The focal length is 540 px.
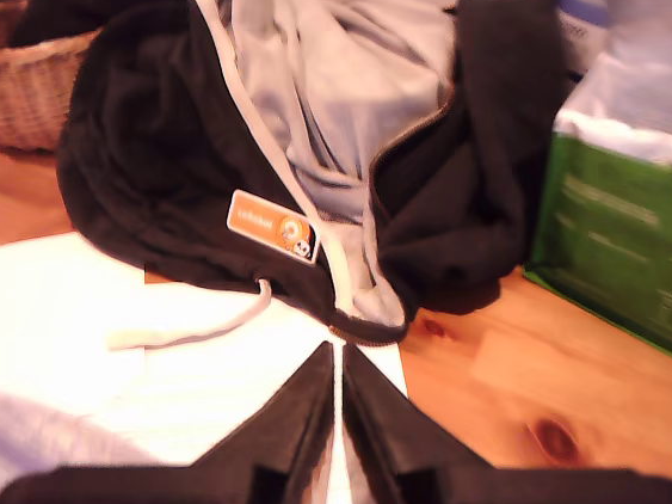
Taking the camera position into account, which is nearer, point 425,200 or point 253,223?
point 425,200

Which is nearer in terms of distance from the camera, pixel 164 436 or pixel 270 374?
pixel 164 436

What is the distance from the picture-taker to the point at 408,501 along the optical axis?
68 millimetres

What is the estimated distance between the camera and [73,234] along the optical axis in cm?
49.1

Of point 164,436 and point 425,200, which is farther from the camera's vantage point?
point 425,200

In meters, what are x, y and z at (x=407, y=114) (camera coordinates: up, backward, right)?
(0.108, -0.424, 0.056)

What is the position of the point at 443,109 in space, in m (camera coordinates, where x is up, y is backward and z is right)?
(0.109, -0.412, 0.082)

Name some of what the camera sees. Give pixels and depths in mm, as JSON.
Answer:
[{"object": "orange tag", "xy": [271, 225], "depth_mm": 464}]

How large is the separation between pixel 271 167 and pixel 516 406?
272 mm

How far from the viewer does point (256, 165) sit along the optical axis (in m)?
0.470

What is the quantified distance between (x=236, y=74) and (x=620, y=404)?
0.378 meters

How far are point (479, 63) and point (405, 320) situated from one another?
0.201m

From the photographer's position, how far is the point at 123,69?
1.635 feet

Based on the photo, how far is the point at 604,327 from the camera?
1.280 feet

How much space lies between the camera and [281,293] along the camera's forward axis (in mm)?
417

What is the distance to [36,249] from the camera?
0.477m

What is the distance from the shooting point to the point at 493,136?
384 mm

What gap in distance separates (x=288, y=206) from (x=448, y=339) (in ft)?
0.588
